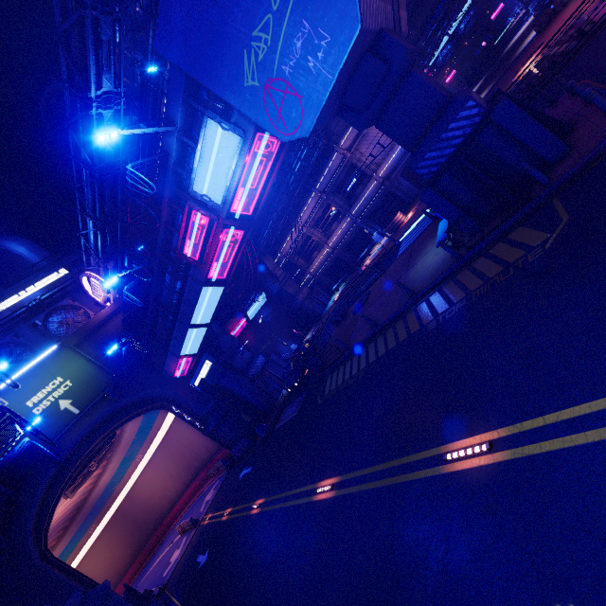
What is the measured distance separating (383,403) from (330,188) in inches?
1070

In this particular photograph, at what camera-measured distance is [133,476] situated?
41.8 m

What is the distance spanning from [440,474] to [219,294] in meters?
16.0

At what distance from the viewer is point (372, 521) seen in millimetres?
7680

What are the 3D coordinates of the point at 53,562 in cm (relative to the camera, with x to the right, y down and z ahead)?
(-1721, 1793, 2091)

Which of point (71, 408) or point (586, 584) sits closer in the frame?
point (586, 584)

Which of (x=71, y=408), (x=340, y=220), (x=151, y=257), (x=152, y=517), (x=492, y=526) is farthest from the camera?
(x=152, y=517)

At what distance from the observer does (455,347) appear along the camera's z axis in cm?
909

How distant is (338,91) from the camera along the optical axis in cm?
1038

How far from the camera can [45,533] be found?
75.2ft

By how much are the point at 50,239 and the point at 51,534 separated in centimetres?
4032

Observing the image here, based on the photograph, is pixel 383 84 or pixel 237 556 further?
pixel 237 556

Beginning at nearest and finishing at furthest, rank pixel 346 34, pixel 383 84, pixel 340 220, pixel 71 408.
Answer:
pixel 346 34 < pixel 383 84 < pixel 71 408 < pixel 340 220

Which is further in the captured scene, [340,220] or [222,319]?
[340,220]

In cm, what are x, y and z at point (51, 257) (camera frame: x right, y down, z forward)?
(-2805, -512, 3381)

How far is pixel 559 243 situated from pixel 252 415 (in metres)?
27.7

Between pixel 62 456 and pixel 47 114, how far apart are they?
4362cm

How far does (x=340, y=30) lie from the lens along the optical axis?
329 inches

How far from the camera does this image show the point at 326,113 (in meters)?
10.7

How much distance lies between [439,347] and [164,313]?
61.9ft

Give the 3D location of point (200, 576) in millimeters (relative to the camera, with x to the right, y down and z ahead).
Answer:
(-5875, 15622, 17328)

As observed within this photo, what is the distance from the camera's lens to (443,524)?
5.89 metres

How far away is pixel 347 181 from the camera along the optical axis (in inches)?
1260
